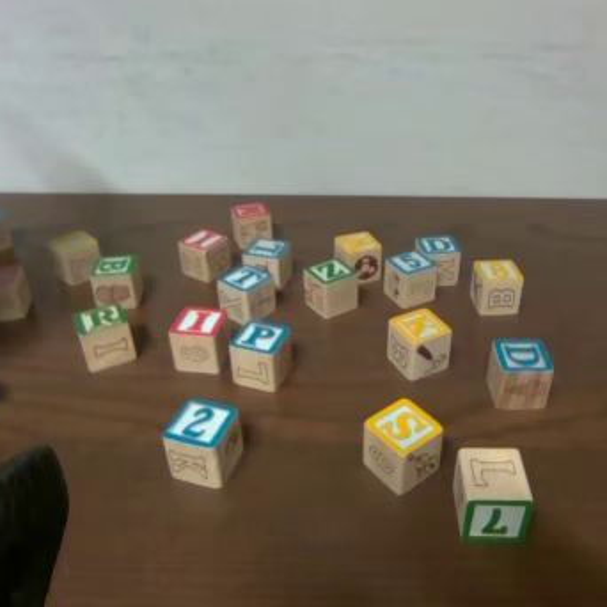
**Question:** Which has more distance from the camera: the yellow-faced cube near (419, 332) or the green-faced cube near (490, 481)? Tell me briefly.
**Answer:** Probably the yellow-faced cube.

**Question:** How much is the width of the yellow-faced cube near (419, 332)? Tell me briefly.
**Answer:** Approximately 3.9 cm.

